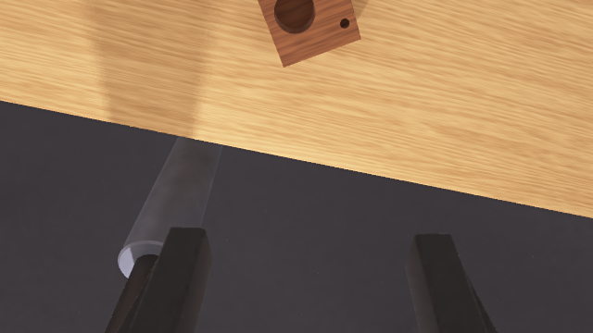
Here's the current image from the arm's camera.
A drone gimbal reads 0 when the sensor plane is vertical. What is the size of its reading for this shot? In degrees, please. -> About 57°.
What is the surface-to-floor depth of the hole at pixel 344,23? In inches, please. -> About 0.3 inches.
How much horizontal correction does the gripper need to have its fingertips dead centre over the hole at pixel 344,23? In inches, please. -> About 1.9 inches.
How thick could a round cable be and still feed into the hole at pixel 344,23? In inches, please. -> About 0.3 inches.
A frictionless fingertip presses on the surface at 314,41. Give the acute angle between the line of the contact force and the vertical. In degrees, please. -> About 0°.
